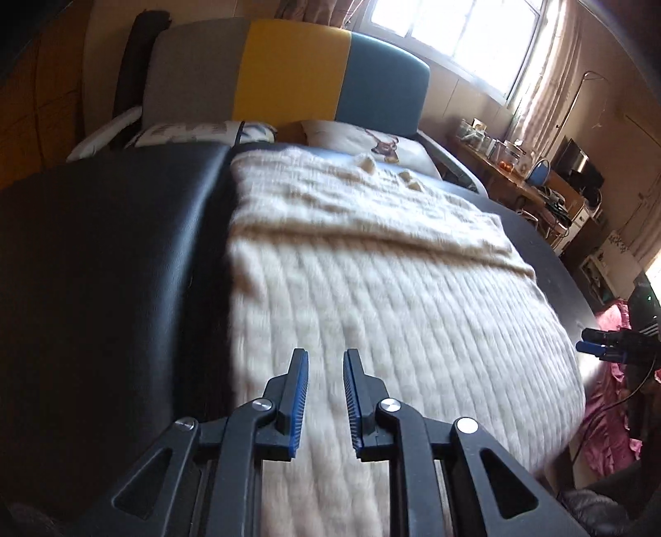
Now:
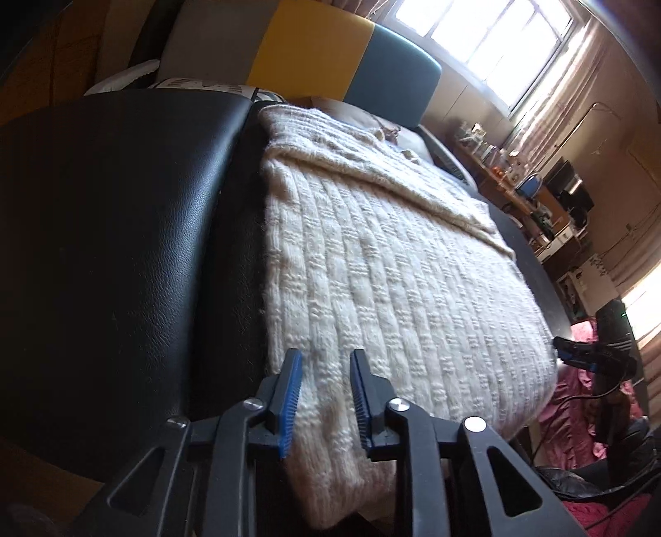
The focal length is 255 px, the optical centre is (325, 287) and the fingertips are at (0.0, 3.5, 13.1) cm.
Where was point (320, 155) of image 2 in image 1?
[291, 219]
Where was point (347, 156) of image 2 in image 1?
[328, 209]
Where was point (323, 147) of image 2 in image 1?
[297, 203]
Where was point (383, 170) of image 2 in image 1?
[371, 217]
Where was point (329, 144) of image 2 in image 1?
[305, 197]
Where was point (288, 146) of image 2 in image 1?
[252, 217]
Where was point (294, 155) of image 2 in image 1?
[261, 227]
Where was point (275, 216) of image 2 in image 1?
[239, 323]
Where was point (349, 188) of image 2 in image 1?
[333, 252]
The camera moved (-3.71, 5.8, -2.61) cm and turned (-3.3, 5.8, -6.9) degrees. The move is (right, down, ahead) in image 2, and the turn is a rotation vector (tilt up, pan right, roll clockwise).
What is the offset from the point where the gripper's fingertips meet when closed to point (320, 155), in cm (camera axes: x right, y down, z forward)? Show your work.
Match in image 1: (291, 219)
Lens distortion: large, but it mostly cancels out here
Corrected for the turn = (291, 219) rotated by (3.3, -5.8, 6.9) degrees = (273, 196)
Shift in x = 273 - 320 = -47 px
Pixels from centre = 273 - 325 = -52 px
Depth = (focal length * move right - pixels from centre * move ahead) / shift = (255 * (-3.71) - (-52) * (-2.61)) / (-47) = (-946.05 - 135.72) / (-47) = -1081.77 / (-47) = 23.0 cm
Right of the camera ≈ -0.5 cm
Down from the camera ≈ -13.1 cm
Offset = (right, down, depth) - fingertips = (-0.5, -13.1, 23.0) - (0.0, 3.5, 13.1) = (-0.5, -16.6, 9.9) cm
Would closing now pinch that exact spot? no
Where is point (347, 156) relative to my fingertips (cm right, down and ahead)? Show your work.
Match in image 1: (328, 209)
Lens distortion: too large to triangulate
Estimated depth ≈ 25.7 cm
Right of the camera ≈ 2.5 cm
Down from the camera ≈ -14.6 cm
Offset = (right, down, depth) - fingertips = (2.5, -14.6, 25.7) - (0.0, 3.5, 13.1) = (2.5, -18.1, 12.6) cm
Would closing now pinch that exact spot? no
